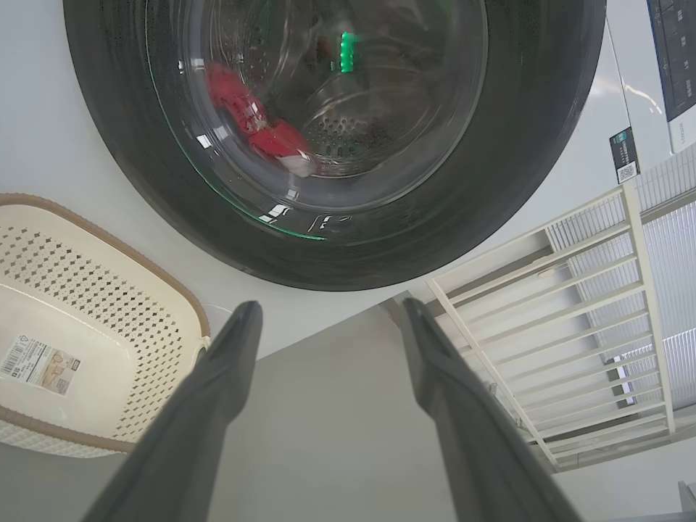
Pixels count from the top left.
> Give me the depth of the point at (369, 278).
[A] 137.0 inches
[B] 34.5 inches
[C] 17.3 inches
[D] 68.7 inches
C
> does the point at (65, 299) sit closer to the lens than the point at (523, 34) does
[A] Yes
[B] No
B
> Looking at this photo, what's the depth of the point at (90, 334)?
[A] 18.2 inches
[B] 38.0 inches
A
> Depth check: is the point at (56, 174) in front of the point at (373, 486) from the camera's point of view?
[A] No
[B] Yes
B
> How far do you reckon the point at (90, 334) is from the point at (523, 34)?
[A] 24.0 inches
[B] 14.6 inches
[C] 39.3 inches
A
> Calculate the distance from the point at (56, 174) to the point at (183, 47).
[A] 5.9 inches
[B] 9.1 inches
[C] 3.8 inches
B
